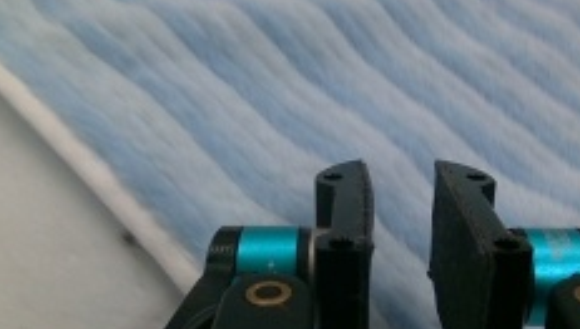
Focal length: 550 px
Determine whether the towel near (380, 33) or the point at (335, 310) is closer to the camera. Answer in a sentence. The nearer to the camera, of the towel near (380, 33) and the point at (335, 310), is the point at (335, 310).
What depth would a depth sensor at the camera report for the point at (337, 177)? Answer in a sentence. The photo places the point at (337, 177) at a depth of 97 millimetres.
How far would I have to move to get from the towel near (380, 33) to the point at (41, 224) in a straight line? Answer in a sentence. The direct distance between the towel near (380, 33) and the point at (41, 224) works out to 110 millimetres.
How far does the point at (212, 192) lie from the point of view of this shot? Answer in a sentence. From where the picture was taken, the point at (212, 192) is about 132 millimetres away.
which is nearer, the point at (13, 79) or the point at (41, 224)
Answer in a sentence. Checking the point at (13, 79) against the point at (41, 224), the one with less depth is the point at (41, 224).
